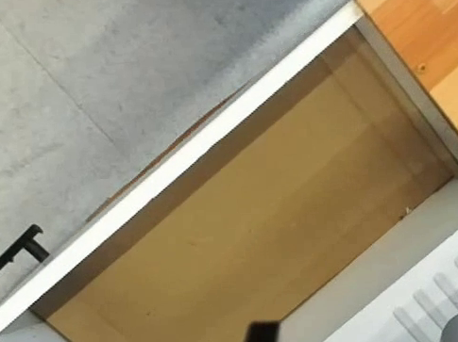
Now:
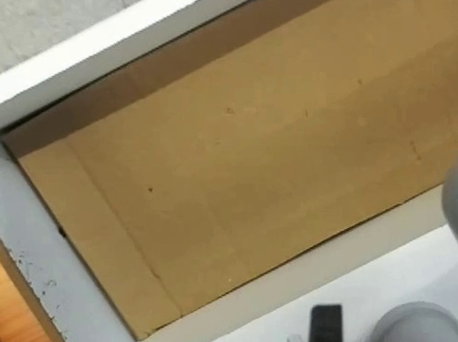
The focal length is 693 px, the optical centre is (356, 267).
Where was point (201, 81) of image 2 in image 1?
[164, 229]
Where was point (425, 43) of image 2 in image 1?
[324, 157]
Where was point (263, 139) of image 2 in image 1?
[222, 257]
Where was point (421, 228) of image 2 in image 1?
[349, 309]
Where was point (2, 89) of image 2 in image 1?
[29, 294]
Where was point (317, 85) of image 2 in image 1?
[251, 208]
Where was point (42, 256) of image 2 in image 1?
out of view
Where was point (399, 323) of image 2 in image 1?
out of view
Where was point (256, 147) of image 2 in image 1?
[217, 264]
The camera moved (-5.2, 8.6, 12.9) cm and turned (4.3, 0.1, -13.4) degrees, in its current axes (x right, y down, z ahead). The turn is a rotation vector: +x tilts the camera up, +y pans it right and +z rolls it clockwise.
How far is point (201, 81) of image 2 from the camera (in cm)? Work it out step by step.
In image 1: (164, 229)
Lens distortion: small
Corrected for the turn = (164, 229) rotated by (-4.3, -0.1, 13.4) degrees = (171, 237)
Parallax in y = 237 - 81 = 156 px
Pixels from centre = 237 - 267 = -30 px
Depth = (focal length * move down - pixels from centre * move ahead) / parallax = (693 * 8.6 - (-30) * 12.9) / 156 = (5959.8 - (-387)) / 156 = 6346.8 / 156 = 40.7 cm
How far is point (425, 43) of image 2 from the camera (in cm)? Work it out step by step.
In image 1: (324, 157)
Lens distortion: small
Corrected for the turn = (324, 157) rotated by (-4.3, -0.1, 13.4) degrees = (343, 205)
Parallax in y = 205 - 43 = 162 px
Pixels from centre = 205 - 267 = -62 px
Depth = (focal length * move down - pixels from centre * move ahead) / parallax = (693 * 8.6 - (-62) * 12.9) / 162 = (5959.8 - (-799.8)) / 162 = 6759.6 / 162 = 41.7 cm
